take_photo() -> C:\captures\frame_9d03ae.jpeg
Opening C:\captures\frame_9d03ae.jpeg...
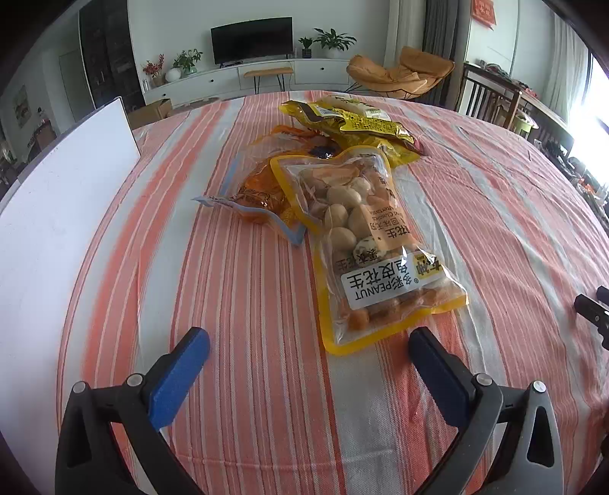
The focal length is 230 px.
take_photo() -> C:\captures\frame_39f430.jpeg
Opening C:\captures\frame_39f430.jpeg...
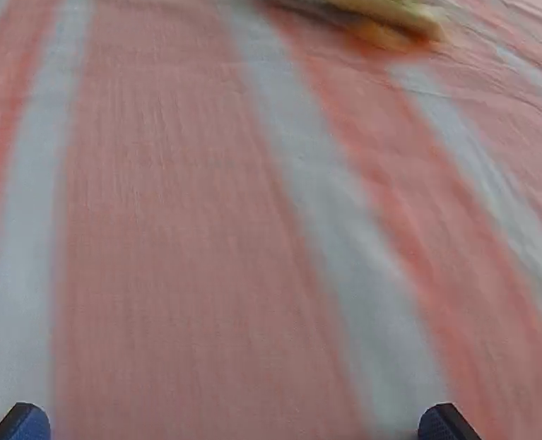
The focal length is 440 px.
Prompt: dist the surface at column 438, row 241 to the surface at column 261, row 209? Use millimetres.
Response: 66 millimeters

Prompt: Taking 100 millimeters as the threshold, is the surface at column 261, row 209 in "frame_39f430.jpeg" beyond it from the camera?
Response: Yes

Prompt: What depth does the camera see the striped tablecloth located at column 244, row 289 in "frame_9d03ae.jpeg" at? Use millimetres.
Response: 128 millimeters

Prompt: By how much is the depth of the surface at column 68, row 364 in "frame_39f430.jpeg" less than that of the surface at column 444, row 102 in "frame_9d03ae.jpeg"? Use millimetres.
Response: 1523 millimeters

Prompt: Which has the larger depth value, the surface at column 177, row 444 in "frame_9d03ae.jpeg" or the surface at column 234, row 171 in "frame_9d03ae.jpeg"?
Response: The surface at column 234, row 171 in "frame_9d03ae.jpeg"

